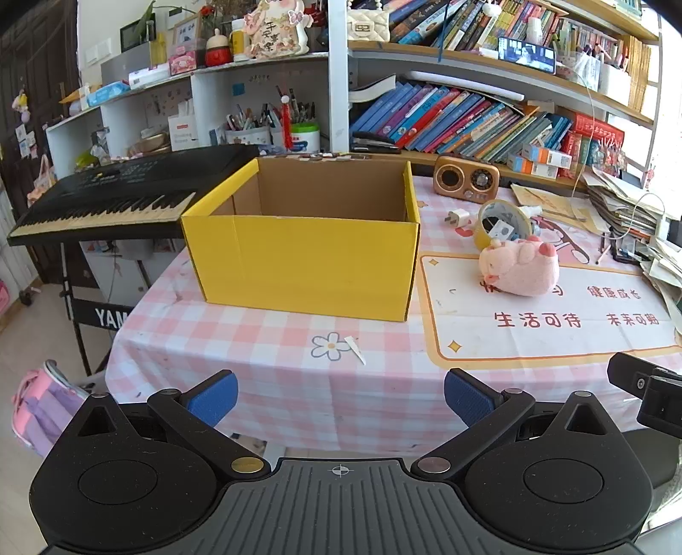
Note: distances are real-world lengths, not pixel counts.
The distance from the spot at [290, 56] to the spot at [558, 328] is 75 centimetres.
The distance between the lens and the spot at [290, 56] is 58 centimetres.
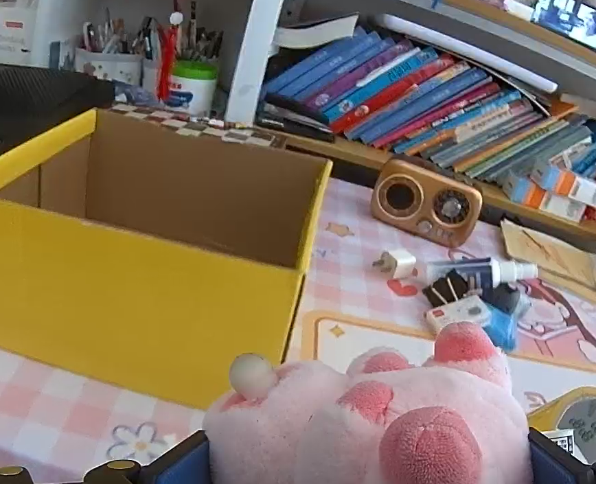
The distance from the spot at [290, 318] to the spot at [384, 331] is 19 centimetres.
The distance between the lens and the spot at [215, 318] is 28 centimetres.
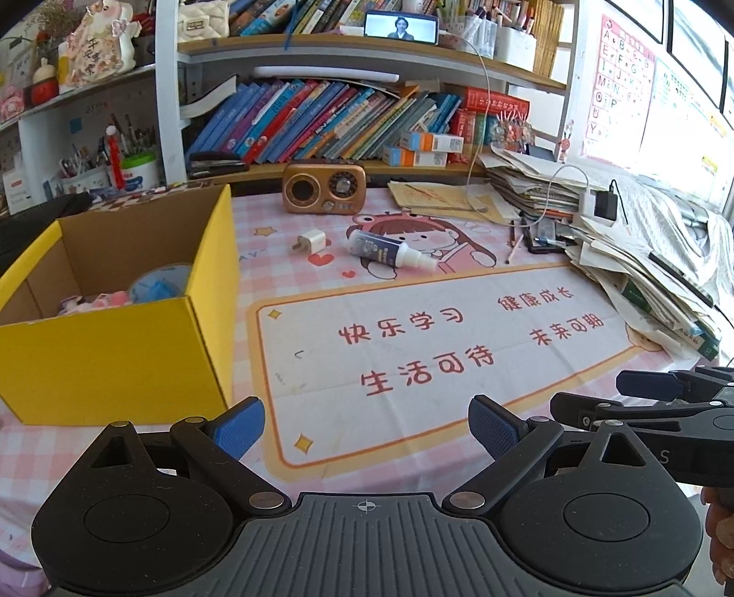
The distance from the spot at [152, 239] to the spot at [171, 172] is 32 centimetres.
The distance between the lens and the spot at [171, 172] is 54 centimetres.
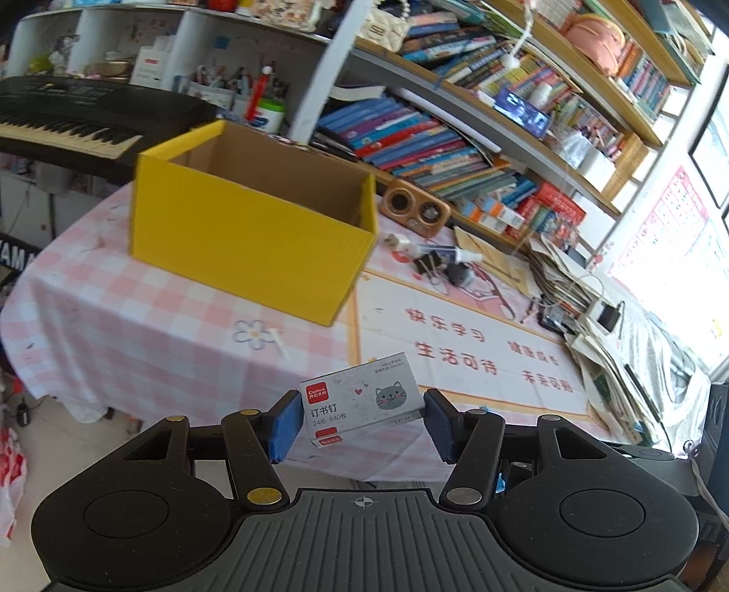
The distance from the spot at [146, 176] to the spot at [367, 34] is 60 centimetres.
The distance between the lens and the spot at [313, 26] is 53 centimetres.
